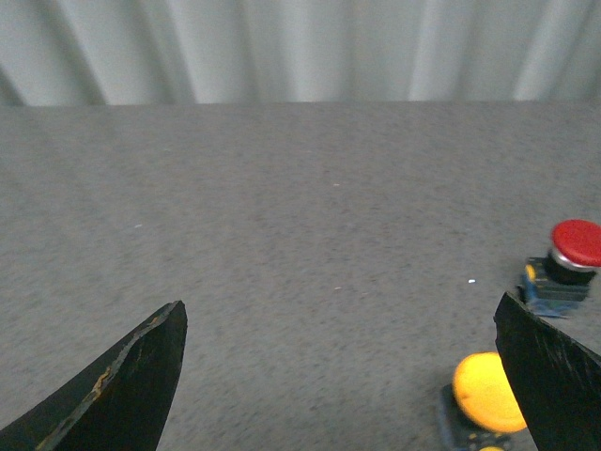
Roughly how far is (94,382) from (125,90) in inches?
24.29

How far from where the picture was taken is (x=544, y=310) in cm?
28.1

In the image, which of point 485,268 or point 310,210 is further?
point 310,210

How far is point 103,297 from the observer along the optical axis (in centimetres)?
33.3

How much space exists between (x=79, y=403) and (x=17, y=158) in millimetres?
583

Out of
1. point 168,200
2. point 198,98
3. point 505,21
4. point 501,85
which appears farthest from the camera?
point 198,98

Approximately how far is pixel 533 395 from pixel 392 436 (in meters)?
0.180

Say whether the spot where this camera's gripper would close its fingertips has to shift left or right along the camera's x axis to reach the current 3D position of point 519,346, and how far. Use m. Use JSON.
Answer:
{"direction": "right", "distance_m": 0.043}

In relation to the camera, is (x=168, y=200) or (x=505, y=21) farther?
(x=505, y=21)

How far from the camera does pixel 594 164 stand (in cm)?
40.4

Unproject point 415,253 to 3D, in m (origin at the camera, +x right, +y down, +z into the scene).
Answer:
(0.105, 0.020, 0.340)

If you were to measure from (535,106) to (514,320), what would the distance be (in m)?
0.521

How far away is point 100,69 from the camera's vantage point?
553mm

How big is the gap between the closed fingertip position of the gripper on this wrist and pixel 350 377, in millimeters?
186

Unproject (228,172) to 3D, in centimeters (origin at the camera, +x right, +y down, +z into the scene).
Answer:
(-8.5, -7.0, 44.8)

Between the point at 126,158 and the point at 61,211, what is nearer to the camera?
the point at 61,211

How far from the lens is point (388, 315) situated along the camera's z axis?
11.74 inches

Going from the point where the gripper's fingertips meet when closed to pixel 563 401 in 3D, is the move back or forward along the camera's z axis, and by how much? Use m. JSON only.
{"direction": "back", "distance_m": 0.026}

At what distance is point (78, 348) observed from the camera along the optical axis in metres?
0.300

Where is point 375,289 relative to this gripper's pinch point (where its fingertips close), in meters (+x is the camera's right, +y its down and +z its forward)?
(0.054, 0.028, 0.214)

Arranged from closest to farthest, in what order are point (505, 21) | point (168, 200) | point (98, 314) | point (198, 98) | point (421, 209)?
point (98, 314)
point (421, 209)
point (168, 200)
point (505, 21)
point (198, 98)

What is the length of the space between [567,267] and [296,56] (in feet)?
1.363

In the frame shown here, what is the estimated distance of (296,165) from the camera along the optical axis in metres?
0.446

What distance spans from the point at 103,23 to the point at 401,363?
56.8 centimetres

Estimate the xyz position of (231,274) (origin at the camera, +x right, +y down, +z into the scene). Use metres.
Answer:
(-0.062, 0.039, 0.339)

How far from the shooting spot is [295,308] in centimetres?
30.9

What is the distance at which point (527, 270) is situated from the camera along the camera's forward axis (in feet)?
0.904
